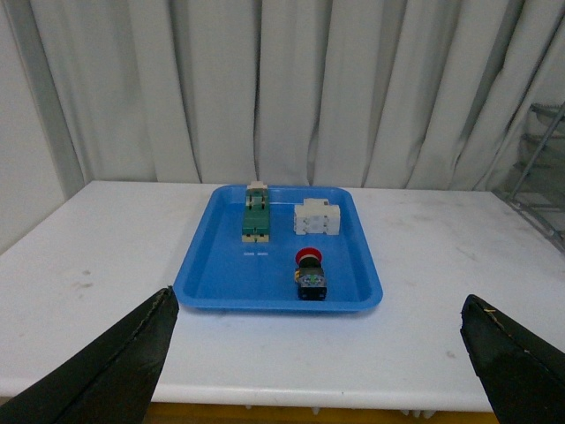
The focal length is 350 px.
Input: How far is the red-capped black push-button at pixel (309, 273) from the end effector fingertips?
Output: About 14.2 in.
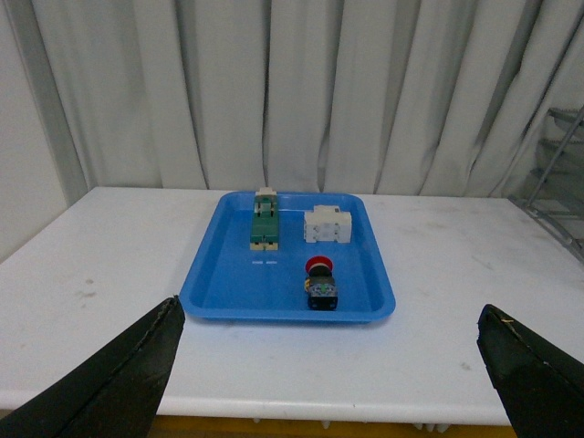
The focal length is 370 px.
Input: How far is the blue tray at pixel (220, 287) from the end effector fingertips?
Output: About 16.7 in.
